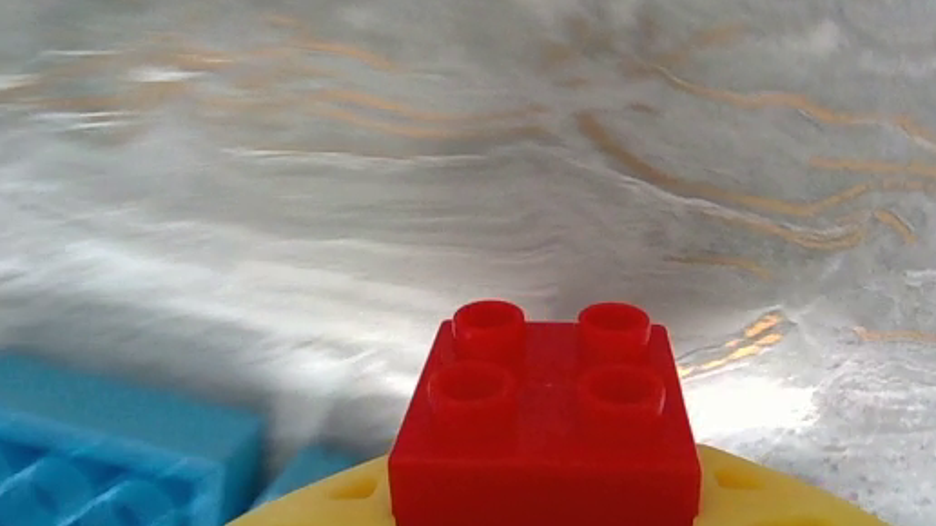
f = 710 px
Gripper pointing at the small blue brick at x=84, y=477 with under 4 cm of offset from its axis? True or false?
false
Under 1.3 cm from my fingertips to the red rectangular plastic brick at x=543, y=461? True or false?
false
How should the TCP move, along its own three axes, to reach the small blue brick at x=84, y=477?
left by 8.1 cm, down by 2.2 cm, forward by 2.5 cm
